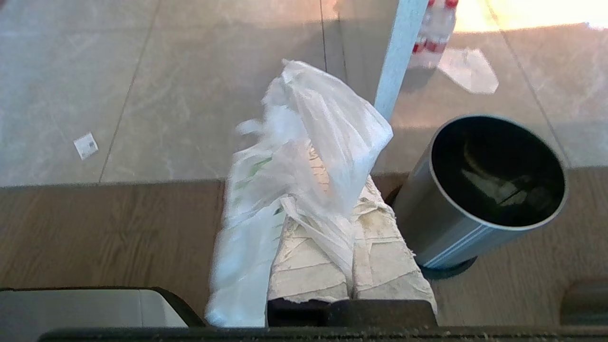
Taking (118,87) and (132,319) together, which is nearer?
(132,319)

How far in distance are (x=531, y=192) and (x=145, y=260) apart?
77.9 centimetres

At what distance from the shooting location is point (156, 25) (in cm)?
109.0

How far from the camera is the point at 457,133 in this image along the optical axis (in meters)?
0.526

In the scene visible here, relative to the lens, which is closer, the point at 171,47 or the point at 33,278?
the point at 33,278

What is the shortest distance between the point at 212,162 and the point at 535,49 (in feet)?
3.586

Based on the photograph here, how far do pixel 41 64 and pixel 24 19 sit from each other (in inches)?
11.28

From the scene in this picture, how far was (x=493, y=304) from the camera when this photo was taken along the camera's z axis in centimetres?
64.1

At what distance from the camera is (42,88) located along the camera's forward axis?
954 millimetres

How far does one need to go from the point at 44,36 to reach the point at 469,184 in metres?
1.415

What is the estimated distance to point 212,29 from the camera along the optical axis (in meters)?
1.070

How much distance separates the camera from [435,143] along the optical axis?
50.3 cm

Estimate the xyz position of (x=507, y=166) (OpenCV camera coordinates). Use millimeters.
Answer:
(356, -10, 533)

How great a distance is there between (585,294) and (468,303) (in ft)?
0.759

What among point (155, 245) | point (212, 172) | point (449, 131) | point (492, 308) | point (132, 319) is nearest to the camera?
point (132, 319)

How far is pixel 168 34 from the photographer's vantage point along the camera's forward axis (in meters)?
1.065

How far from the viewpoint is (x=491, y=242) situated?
1.517 ft

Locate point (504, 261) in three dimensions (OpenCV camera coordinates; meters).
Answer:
(0.452, 0.201, 0.684)

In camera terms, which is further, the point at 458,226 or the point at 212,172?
the point at 212,172

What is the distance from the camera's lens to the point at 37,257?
70.4 centimetres

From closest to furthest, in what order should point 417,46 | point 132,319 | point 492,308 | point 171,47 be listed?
point 132,319, point 492,308, point 417,46, point 171,47

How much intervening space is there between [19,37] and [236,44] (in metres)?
0.774

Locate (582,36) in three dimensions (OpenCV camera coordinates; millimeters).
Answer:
(945, -457, 1029)
